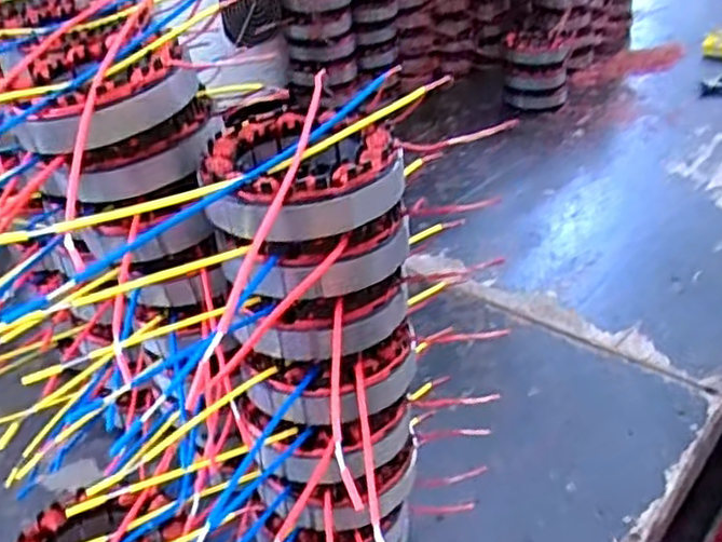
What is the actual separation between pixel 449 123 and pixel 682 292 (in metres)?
0.452

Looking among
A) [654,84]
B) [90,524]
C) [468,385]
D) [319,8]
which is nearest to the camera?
[90,524]

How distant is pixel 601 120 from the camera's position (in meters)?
1.009

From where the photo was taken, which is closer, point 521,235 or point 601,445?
point 601,445

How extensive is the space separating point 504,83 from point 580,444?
0.650 meters

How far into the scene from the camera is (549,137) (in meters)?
0.952

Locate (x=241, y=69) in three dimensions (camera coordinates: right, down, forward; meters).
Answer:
(-0.145, -0.244, 0.912)

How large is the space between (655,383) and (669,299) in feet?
0.363

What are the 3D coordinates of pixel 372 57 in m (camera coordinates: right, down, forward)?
(0.016, -0.282, 0.994)

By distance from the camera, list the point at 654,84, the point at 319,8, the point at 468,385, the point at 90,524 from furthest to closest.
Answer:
the point at 654,84 > the point at 319,8 > the point at 468,385 > the point at 90,524

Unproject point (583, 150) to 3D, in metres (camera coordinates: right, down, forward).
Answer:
(0.273, -0.148, 0.922)

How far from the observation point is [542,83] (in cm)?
100.5

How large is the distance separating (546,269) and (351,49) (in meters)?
0.421

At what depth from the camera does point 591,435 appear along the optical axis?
1.719ft

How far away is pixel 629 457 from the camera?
0.505m

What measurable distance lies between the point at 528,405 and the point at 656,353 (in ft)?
0.385

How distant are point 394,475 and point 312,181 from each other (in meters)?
0.173

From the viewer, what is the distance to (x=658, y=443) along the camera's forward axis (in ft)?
1.685

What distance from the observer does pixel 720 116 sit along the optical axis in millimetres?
989

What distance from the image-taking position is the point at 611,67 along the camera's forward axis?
115.3 centimetres

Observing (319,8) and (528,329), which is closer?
(528,329)

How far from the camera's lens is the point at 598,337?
1.992 ft

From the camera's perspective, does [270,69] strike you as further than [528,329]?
Yes
